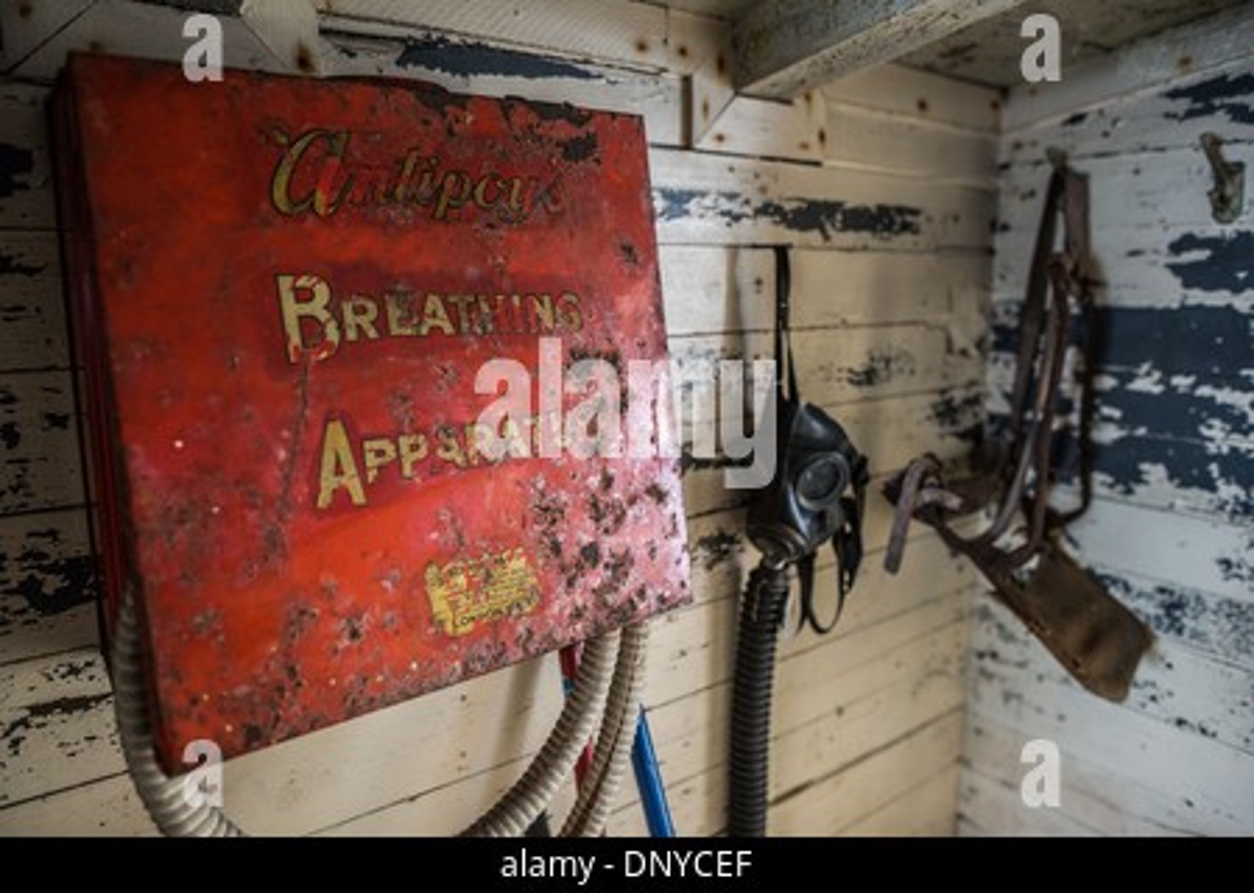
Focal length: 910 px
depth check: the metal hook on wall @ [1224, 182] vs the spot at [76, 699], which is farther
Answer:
metal hook on wall @ [1224, 182]
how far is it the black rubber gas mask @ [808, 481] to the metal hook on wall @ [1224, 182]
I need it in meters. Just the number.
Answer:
0.525
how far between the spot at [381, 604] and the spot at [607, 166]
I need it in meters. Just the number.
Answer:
0.340
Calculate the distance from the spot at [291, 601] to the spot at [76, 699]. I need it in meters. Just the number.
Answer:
0.253
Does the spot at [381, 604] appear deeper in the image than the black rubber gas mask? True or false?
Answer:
false
